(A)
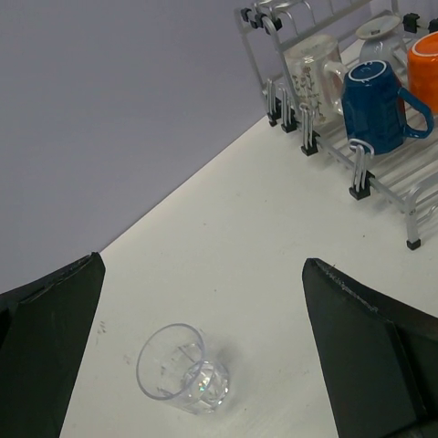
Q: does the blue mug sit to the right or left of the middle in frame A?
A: right
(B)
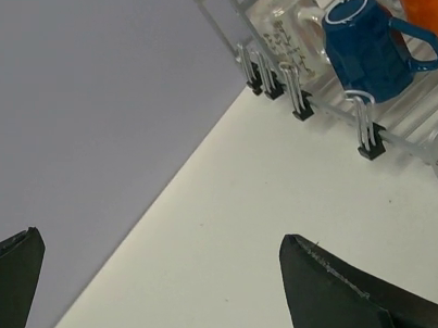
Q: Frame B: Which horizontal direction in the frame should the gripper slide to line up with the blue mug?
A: right
